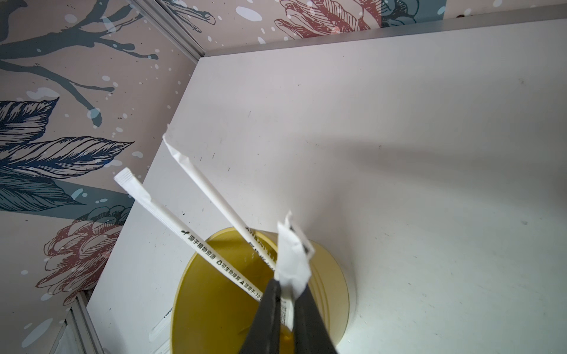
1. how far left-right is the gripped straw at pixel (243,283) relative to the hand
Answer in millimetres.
37 to the left
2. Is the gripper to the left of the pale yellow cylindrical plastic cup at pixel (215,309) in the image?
No
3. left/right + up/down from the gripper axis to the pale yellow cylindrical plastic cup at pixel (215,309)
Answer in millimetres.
63 to the left, then 94 down
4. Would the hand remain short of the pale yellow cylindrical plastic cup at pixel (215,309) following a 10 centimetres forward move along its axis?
No
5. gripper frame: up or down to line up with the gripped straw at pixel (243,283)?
down
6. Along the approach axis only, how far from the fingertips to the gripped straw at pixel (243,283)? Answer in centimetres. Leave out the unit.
5.3
